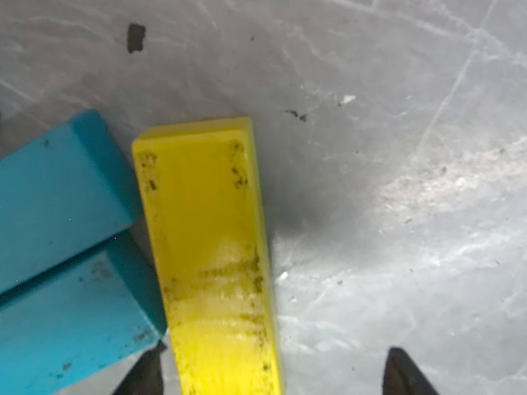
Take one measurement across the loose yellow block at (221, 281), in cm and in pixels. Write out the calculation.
Real span ≈ 3.0 cm
Opposite edges: (161, 290), (270, 275)
Span in pixels = √((270 - 161)² + (290 - 275)²) = 110 px
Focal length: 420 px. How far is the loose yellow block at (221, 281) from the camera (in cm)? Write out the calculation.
Distance = focal length · real span / span in pixels = 420 · 3.0 / 110 = 11.5 cm
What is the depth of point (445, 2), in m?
0.104
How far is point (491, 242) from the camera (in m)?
0.121
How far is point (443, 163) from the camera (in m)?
0.115
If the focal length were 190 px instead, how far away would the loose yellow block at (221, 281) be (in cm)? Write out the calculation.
Distance = focal length · real span / span in pixels = 190 · 3.0 / 110 = 5.2 cm
